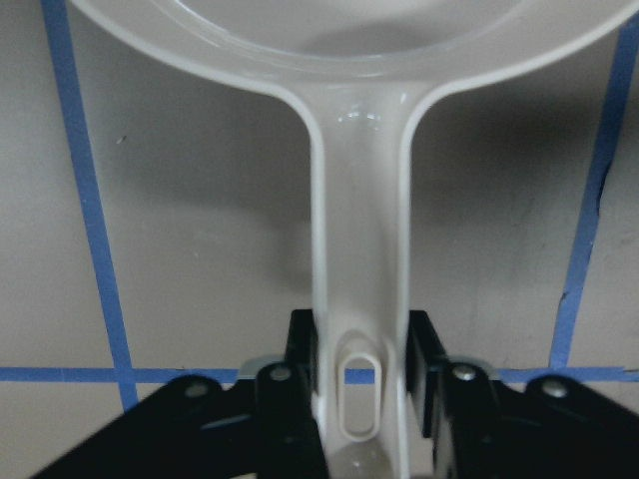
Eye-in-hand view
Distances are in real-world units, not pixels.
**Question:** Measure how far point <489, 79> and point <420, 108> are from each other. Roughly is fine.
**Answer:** My estimate is 3 cm.

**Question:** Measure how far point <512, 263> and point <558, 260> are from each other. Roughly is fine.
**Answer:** My estimate is 2 cm.

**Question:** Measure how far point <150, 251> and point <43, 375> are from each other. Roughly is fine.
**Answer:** My estimate is 10 cm.

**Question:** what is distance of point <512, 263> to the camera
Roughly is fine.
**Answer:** It's 23 cm away.

